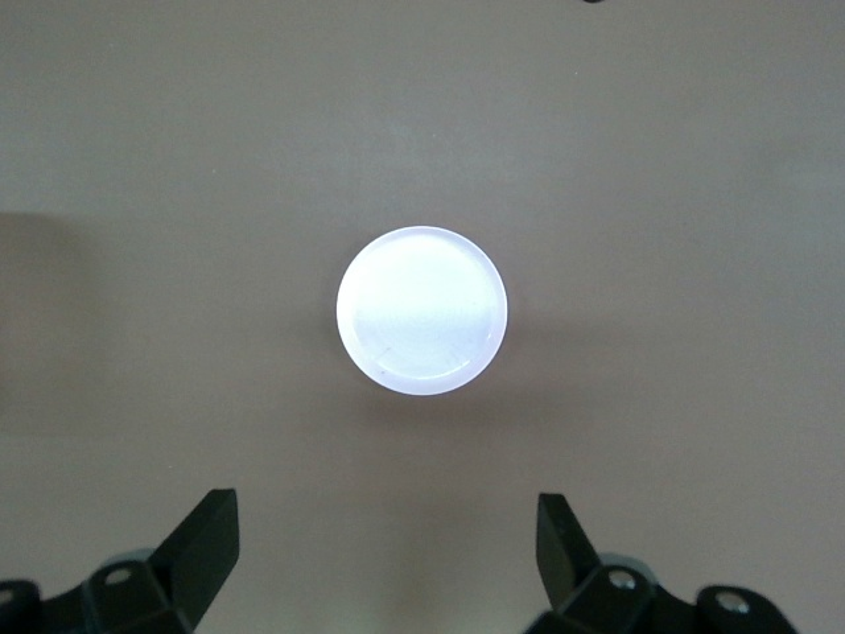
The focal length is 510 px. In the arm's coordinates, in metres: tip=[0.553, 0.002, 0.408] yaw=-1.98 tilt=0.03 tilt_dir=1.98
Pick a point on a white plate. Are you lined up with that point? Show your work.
White plate: pixel (420, 296)
Where the gripper would land: (420, 322)
Offset right in the image ≈ 0.000 m
Offset up in the image ≈ 0.028 m
Image right, in the arm's axes = (cos(yaw), sin(yaw)) = (cos(-1.98), sin(-1.98)) = (-0.398, -0.917)
Image up, in the arm's axes = (-sin(yaw), cos(yaw)) = (0.917, -0.398)
Move = offset right × image right + offset up × image up = 0.000 × (-0.398, -0.917) + 0.028 × (0.917, -0.398) = (0.026, -0.011) m
New position = tip + move = (0.553, 0.002) + (0.026, -0.011) = (0.579, -0.009) m
Distance to move = √(0.026² + (-0.011)²) = 0.028 m
Lined up (within 0.02 m)? 0.028 ≥ 0.02, so no
